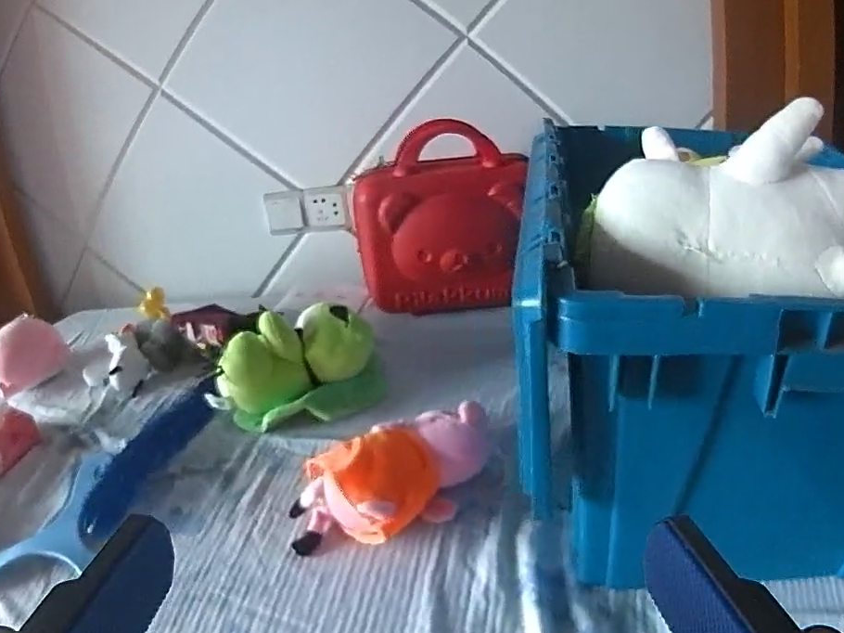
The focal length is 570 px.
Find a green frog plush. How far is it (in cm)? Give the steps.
Position in the image: (274, 368)
Endpoints: (216, 380), (374, 352)
Span in pixels = sqrt((374 - 216)^2 + (380 - 352)^2) = 160 px
True span: about 20.0 cm
Distance = focal length * true span / span in pixels = 570 * 20.0 / 160 = 71.2 cm
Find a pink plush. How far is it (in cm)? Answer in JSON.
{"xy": [28, 352], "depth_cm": 83.6}
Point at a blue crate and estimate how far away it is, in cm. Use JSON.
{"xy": [805, 432], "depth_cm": 31.4}
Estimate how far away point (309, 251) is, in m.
1.13
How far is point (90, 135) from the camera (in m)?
1.02
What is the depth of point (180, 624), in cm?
46.5
